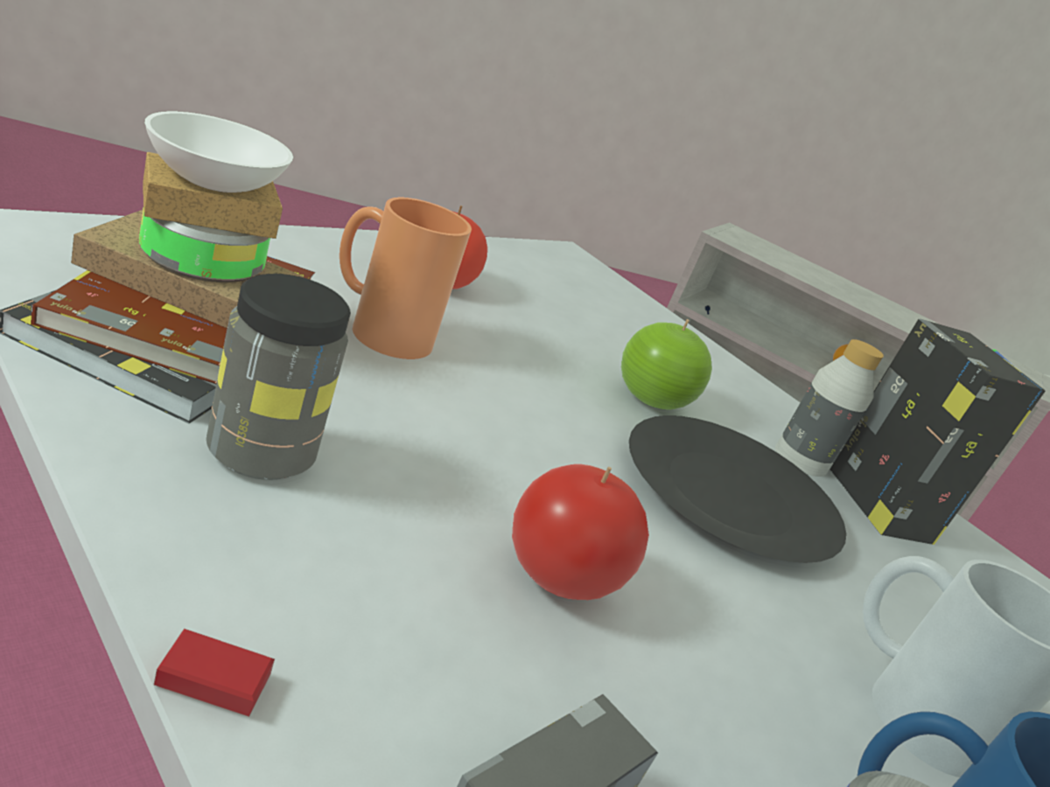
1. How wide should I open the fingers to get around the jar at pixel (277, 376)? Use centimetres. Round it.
It measures about 6 centimetres.
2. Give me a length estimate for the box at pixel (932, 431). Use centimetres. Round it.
Around 17 centimetres long.
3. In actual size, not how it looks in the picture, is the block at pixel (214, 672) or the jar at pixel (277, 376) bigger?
bigger is the jar
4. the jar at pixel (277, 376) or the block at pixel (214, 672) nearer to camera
I'd say the block.
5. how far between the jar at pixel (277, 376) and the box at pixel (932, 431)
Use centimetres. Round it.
51 centimetres
